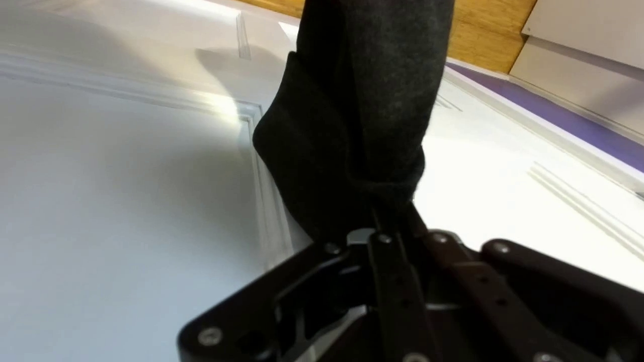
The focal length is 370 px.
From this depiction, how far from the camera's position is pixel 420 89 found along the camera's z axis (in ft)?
0.479

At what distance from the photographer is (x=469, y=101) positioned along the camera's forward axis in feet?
2.427

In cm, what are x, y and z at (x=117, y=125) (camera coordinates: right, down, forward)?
(-16.5, -4.6, 29.5)

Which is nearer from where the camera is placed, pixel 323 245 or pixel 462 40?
pixel 323 245

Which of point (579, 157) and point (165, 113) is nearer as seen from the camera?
point (165, 113)

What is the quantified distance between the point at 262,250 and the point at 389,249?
0.113 m

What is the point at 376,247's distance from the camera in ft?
0.399

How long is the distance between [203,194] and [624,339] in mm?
223

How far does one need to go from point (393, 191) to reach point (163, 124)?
24.0 cm

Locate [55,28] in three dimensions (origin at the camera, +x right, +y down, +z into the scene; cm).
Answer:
(-30.4, -17.4, 41.6)

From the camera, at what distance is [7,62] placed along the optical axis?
317 mm

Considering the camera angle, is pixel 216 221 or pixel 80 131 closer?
pixel 216 221

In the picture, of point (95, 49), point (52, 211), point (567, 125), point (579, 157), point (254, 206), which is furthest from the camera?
point (567, 125)

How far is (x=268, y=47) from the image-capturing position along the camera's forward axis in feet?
2.190

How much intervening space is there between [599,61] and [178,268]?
51.13 inches

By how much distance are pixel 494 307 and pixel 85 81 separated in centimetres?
37.9

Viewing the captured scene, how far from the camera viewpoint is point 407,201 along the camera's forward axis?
0.524 ft

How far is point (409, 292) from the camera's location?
0.301 feet

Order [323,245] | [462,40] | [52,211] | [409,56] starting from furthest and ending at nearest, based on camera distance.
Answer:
[462,40] → [52,211] → [409,56] → [323,245]

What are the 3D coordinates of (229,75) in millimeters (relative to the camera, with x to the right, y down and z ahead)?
(-117, -132, 452)

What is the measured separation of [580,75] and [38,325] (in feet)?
4.500

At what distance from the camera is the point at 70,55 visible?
0.359 m

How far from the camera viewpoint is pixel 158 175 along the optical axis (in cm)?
25.2
